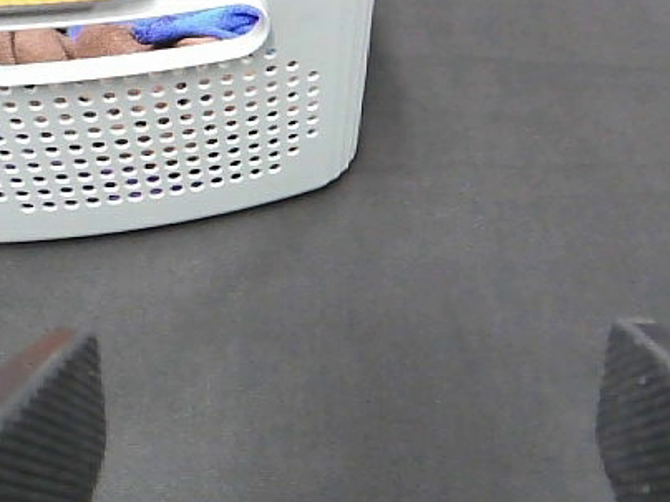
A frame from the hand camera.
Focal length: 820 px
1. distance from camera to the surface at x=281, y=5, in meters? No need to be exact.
0.34 m
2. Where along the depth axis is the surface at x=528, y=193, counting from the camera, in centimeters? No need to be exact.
47 cm
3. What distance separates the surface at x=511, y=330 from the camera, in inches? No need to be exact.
16 in
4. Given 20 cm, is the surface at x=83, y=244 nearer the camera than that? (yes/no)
No
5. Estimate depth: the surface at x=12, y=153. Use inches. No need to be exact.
15 in
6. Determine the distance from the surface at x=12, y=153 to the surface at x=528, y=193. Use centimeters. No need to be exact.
27 cm
